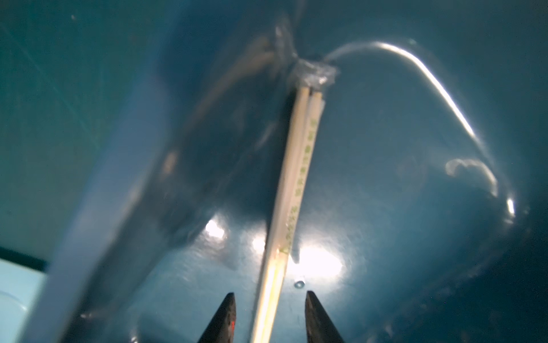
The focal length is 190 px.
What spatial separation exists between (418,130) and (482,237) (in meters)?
0.08

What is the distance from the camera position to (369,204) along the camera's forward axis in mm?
96

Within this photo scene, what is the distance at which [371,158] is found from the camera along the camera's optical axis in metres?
0.09

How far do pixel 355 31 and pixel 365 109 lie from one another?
2.7cm

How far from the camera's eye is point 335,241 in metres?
0.10

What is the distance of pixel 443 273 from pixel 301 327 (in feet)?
0.31

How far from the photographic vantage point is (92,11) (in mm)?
68

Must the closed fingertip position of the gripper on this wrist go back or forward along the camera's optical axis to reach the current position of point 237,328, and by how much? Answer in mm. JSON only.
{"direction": "forward", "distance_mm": 31}

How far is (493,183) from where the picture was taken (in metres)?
0.09

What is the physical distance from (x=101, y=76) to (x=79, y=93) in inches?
0.49

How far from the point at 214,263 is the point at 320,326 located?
0.06 m

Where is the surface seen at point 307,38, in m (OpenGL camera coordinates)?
(0.013, 0.047, -0.070)

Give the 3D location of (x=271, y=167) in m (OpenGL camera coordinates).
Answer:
(0.000, 0.004, -0.087)

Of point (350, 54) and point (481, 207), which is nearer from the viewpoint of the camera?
point (350, 54)

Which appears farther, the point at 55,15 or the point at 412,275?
the point at 412,275

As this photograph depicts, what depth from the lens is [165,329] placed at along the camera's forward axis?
126 mm

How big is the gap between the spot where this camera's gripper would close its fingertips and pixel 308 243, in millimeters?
28

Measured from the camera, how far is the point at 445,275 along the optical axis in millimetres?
115

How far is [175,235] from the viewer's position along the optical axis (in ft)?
0.32

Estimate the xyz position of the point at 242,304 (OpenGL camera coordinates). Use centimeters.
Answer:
(-1.8, -7.4, -11.8)

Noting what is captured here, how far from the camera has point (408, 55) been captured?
74 millimetres

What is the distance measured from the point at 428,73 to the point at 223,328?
0.393 ft

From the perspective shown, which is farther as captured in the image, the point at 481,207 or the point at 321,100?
the point at 481,207

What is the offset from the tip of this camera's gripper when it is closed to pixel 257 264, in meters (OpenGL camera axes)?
(-0.008, 0.005, -0.012)

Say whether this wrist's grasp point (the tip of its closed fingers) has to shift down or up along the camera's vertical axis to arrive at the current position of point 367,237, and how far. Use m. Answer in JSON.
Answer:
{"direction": "up", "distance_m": 0.020}
